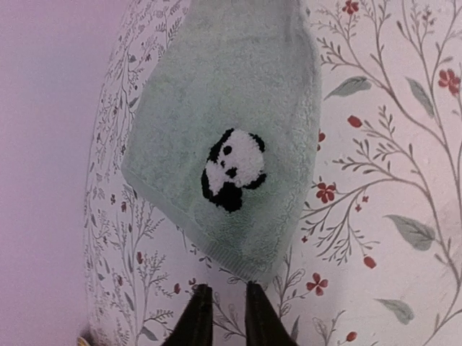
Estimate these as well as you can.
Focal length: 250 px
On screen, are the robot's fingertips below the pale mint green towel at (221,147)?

yes

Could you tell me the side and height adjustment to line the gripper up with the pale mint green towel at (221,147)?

left by 0.006 metres / up by 0.017 metres

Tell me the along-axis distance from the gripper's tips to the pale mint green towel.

0.126 metres

